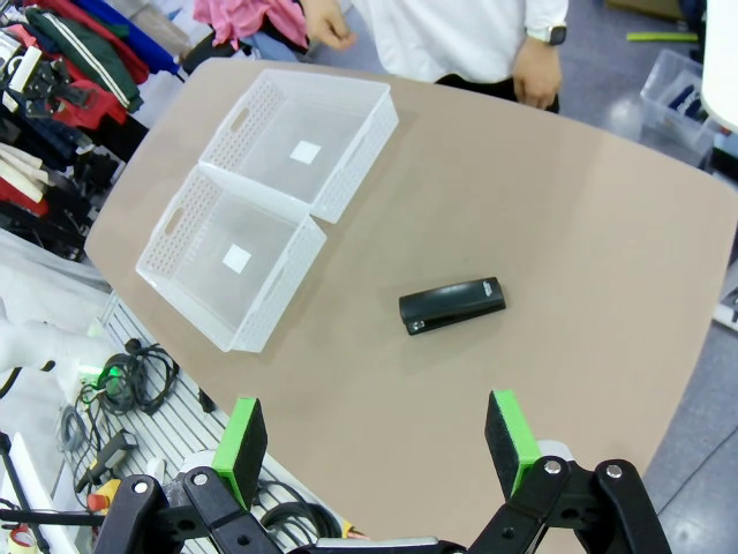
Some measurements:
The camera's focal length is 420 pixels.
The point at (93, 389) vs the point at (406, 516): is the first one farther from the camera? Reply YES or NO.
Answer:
YES
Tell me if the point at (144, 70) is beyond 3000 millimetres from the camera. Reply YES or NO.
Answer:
NO
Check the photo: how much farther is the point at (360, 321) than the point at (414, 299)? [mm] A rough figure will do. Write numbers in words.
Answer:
seventy-two millimetres
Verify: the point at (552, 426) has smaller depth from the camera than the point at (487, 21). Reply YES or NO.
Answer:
YES
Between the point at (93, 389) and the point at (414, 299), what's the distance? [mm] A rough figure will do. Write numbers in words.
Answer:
eight hundred twenty-six millimetres
